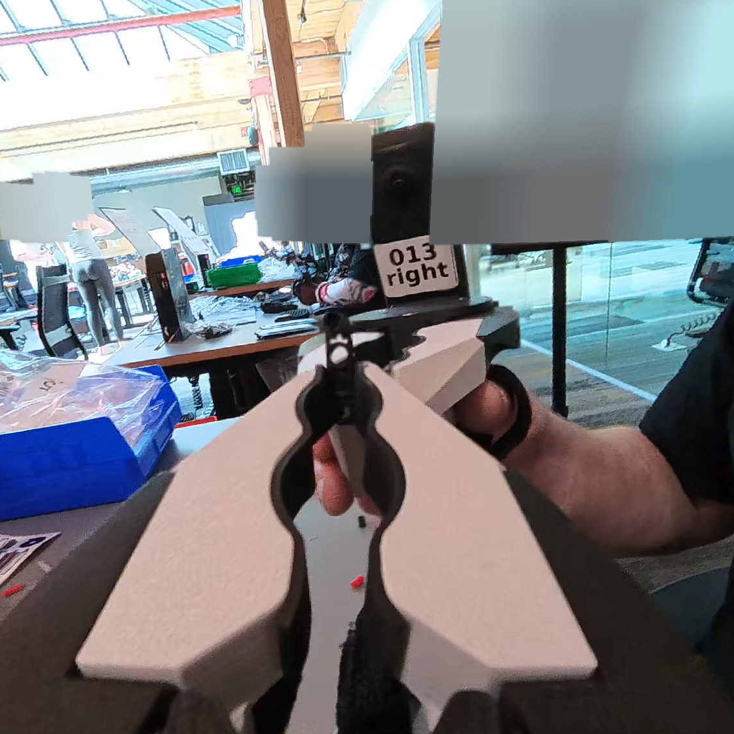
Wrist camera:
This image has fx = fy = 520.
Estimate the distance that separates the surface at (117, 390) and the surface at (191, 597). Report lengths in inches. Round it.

approx. 26 in

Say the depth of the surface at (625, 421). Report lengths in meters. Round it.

approx. 2.38 m

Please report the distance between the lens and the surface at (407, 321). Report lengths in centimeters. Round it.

approx. 24 cm

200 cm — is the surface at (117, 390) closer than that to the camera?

yes

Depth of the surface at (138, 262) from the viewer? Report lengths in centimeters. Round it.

approx. 192 cm

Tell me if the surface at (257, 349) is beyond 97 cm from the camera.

yes

